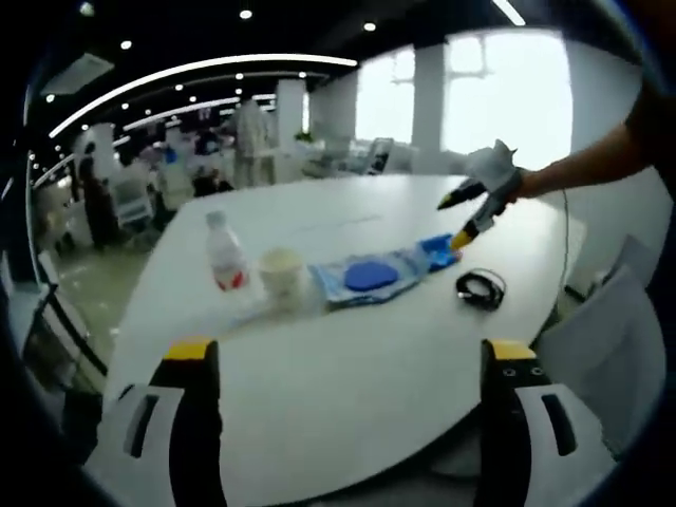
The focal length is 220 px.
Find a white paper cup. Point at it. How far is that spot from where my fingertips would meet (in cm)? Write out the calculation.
Where the fingertips would meet: at (342, 335), depth ≈ 12.4 cm
White paper cup: at (280, 266), depth ≈ 31.5 cm
Forward = object depth - fingertip depth = 31.5 - 12.4 = 19.1 cm
Right of the fingertips ≈ -9.4 cm
Down from the fingertips ≈ -2.5 cm
Straight-line distance = √(forward² + right² + down²) = √(19.1² + (-9.4)² + (-2.5)²) = 21.4 cm
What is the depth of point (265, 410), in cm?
19.3
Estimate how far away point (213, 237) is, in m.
0.254
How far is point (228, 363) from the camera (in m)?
0.241
